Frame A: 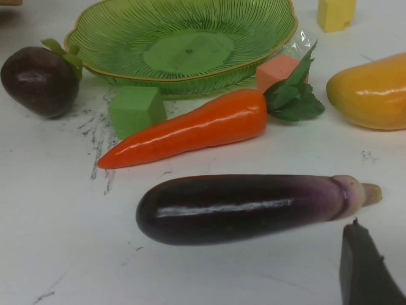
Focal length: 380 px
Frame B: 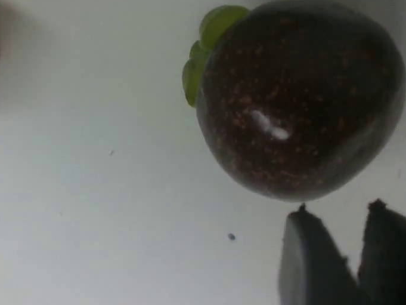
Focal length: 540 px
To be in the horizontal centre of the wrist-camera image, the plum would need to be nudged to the left.
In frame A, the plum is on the left.
